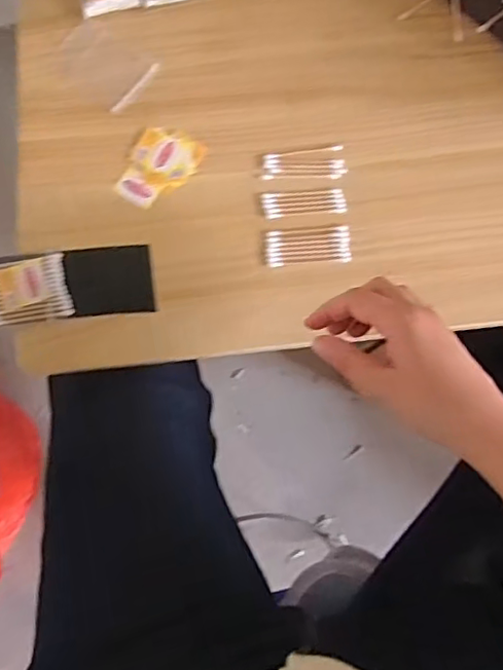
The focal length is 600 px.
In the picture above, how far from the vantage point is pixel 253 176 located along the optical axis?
0.549 metres

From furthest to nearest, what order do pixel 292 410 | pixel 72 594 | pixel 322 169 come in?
pixel 292 410, pixel 322 169, pixel 72 594

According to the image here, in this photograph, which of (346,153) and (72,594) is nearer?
(72,594)

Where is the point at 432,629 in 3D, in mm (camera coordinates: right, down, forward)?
(137, 221, 508)

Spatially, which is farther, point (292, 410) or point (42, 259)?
point (292, 410)

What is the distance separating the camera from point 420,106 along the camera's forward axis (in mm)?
577

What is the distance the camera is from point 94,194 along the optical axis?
53.9 cm

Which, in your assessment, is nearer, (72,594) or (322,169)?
(72,594)

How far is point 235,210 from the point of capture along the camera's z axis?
1.789 ft

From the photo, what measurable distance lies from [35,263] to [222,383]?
54.1 cm

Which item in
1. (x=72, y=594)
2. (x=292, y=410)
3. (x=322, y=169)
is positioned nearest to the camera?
(x=72, y=594)

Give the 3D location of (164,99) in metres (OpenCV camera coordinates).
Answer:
(-0.085, -0.230, 0.554)

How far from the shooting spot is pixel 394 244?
0.560m

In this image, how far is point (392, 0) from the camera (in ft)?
1.924

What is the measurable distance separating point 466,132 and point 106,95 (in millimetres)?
352

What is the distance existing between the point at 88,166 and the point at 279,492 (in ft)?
2.135

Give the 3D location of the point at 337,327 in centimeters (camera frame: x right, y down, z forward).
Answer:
(6.4, -0.8, 45.9)

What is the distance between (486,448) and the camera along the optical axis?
1.196 ft

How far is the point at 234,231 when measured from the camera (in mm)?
543

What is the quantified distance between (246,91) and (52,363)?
1.040 ft

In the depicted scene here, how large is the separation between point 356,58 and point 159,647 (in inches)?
21.78

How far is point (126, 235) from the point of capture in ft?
1.765

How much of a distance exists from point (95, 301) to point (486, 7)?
482 mm
